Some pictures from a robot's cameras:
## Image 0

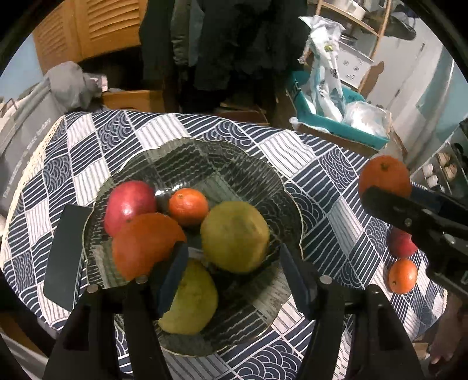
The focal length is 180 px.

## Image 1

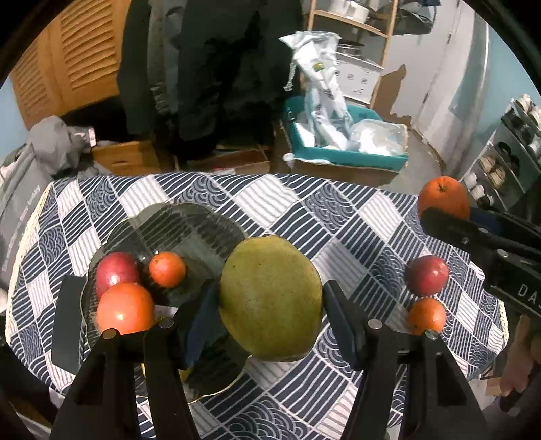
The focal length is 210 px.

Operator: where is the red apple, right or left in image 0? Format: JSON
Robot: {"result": "left"}
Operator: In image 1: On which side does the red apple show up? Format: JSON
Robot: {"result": "right"}
